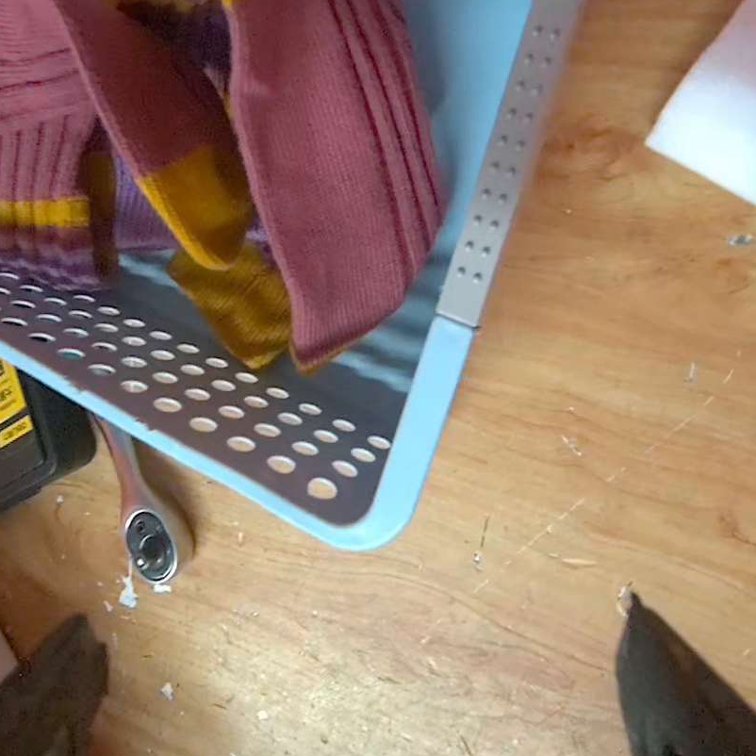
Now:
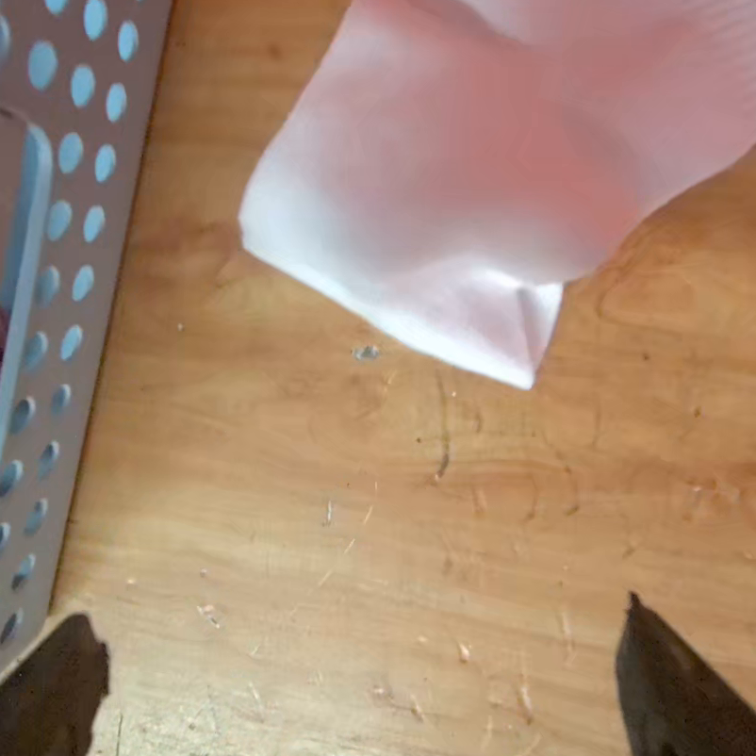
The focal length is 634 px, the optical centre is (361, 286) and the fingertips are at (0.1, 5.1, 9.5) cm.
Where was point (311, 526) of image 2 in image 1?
[673, 381]
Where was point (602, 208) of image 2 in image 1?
out of view
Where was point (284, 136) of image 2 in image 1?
[714, 49]
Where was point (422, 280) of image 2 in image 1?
out of view
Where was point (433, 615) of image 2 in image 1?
out of view
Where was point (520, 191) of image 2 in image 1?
out of view
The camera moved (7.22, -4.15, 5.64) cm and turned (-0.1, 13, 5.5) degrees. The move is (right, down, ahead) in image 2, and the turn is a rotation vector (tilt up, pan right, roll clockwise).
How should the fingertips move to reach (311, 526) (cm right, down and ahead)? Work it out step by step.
Match in image 1: (673, 381)
Lens distortion: small
Corrected for the turn = (673, 381) rotated by (0.1, -13, -5.5) degrees = (517, 351)
Disparity in x = 517 − 311 = 206 px
Pixels from centre = 517 − 361 = 156 px
Depth = (focal length × move right − pixels from centre × move ahead) ÷ disparity = (634 × 7.22 − 156 × 5.64) ÷ 206 = (4577.48 − 879.84) ÷ 206 = 3697.64 ÷ 206 = 17.9 cm
Right of the camera ≈ -1.4 cm
Down from the camera ≈ 6.4 cm
From the fingertips = (right, down, depth) − fingertips = (-1.4, 6.4, 17.9) − (0.1, 5.1, 9.5) = (-1.5, 1.3, 8.4) cm
Is that point where the fingertips would close? no
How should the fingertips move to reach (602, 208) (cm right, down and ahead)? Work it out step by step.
Match in image 1: out of view, so can't triangulate
Depth ≈ 13.9 cm
Right of the camera = (x − centre x) × depth ÷ focal length = (602 − 361) × 13.9 ÷ 634 = 5.3 cm
Down from the camera = (y − centre y) × depth ÷ focal length = (208 − 286) × 13.9 ÷ 634 = -1.7 cm
From the fingertips = (right, down, depth) − fingertips = (5.3, -1.7, 13.9) − (0.1, 5.1, 9.5) = (5.2, -6.8, 4.4) cm
Is that point where the fingertips would close? no
